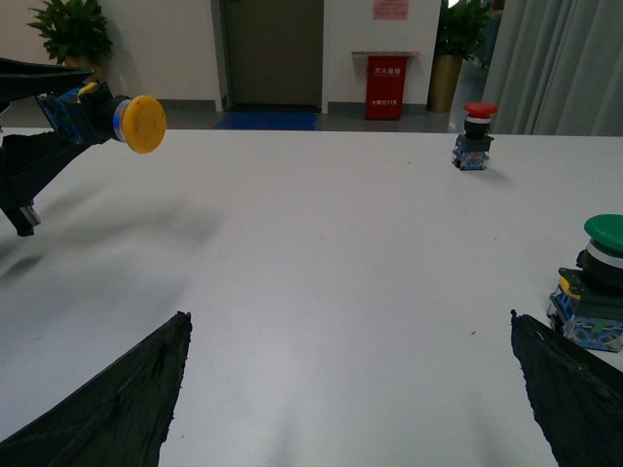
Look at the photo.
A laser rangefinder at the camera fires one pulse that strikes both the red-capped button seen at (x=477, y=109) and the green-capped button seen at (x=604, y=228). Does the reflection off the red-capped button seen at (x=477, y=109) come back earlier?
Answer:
No.
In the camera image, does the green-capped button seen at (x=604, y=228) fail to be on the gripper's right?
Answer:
No.
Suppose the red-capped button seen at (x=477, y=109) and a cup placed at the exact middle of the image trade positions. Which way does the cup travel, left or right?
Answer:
Right.
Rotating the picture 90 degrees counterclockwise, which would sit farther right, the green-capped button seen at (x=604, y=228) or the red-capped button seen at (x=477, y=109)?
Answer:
The green-capped button.
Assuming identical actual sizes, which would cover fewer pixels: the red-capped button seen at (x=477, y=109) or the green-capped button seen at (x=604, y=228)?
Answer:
The red-capped button.
